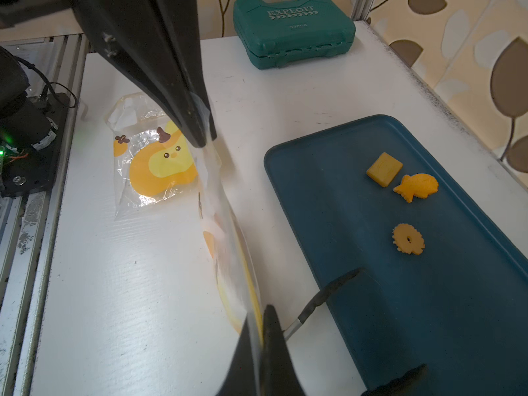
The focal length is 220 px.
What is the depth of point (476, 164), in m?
0.379
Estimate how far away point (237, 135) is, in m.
0.391
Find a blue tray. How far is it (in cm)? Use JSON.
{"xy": [458, 308], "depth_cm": 26.6}
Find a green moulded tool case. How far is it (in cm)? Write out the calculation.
Pixel: (286, 32)
Endpoints: (238, 34), (354, 34)
Apparent size = 354 − 238 = 116 px
Actual size ≈ 25.8 cm
Distance = focal length × actual size / apparent size = 220 × 25.8 / 116 = 48.9 cm
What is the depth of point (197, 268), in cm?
28.3
